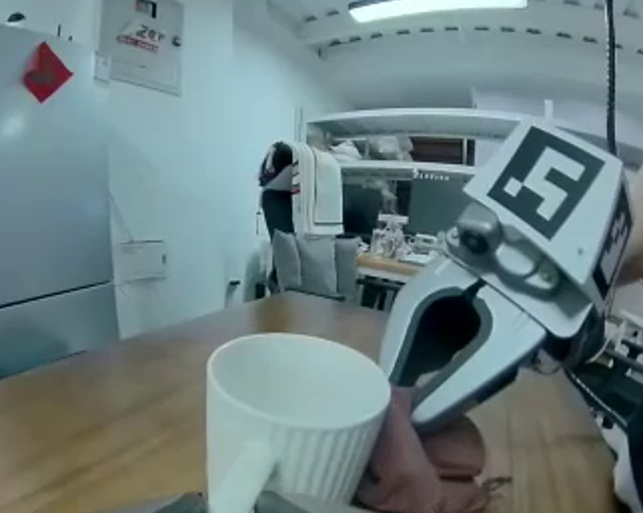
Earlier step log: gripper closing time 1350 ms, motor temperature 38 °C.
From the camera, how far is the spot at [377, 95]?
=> 3.51m
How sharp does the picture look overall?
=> Slightly soft and blurry
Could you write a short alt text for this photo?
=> A robotic gripper with a black-and-white marker reaches down beside a white ribbed cup on a wooden table.
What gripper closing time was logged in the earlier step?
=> The logged gripper closing time was 1350 ms.
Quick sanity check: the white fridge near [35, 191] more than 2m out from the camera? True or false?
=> false
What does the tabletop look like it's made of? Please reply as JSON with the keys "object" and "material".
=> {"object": "tabletop", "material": "wood"}
